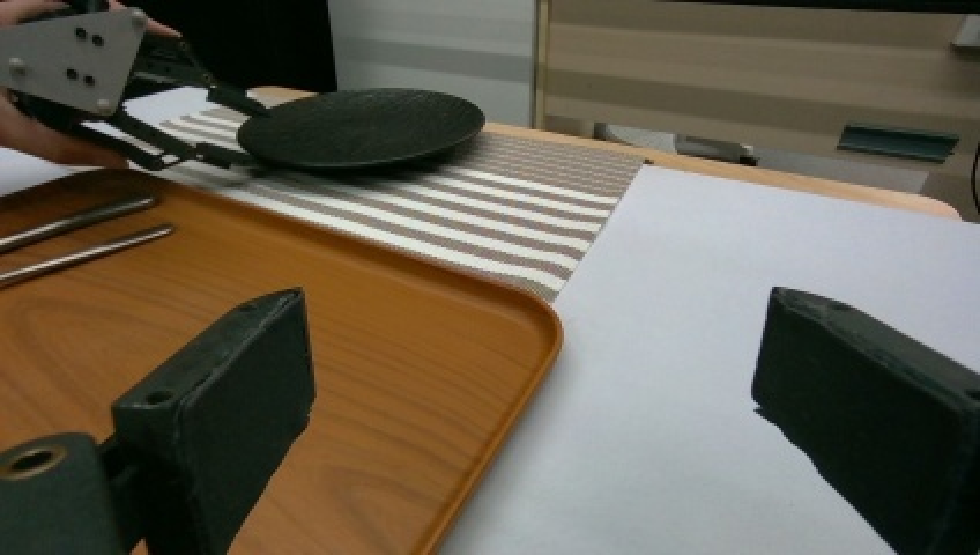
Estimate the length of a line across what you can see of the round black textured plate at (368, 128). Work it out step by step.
Actual size ≈ 20.2 cm
Edges: (238, 137), (483, 120)
Size in pixels = sqrt((483 - 238)^2 + (137 - 120)^2) = 246 px
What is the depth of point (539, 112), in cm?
153.6
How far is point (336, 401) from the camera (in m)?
0.200
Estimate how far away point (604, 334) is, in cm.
23.8
